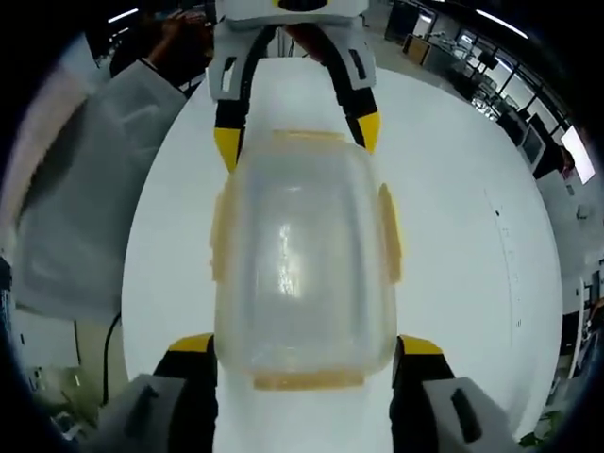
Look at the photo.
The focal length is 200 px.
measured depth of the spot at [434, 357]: 0.069 m
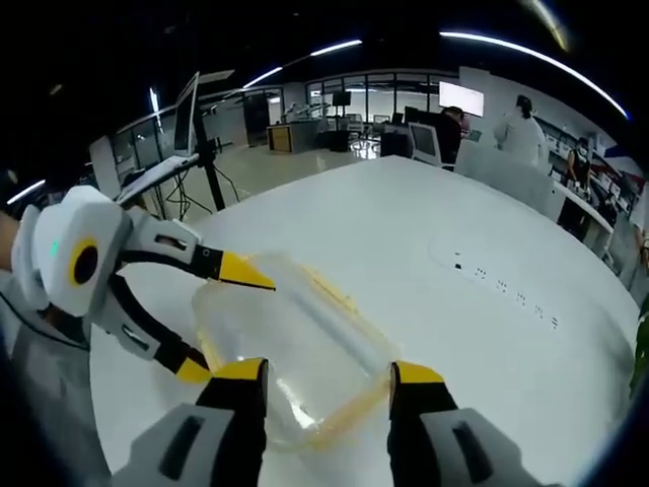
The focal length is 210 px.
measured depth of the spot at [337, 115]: 3.985 m
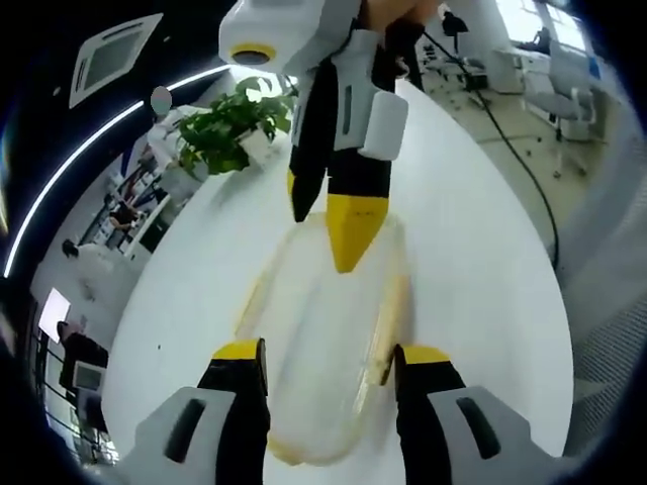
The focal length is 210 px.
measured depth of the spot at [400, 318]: 0.169 m
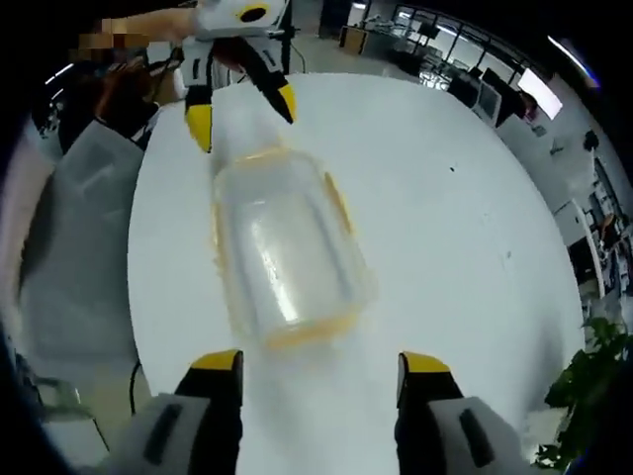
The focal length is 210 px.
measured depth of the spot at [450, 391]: 0.059 m
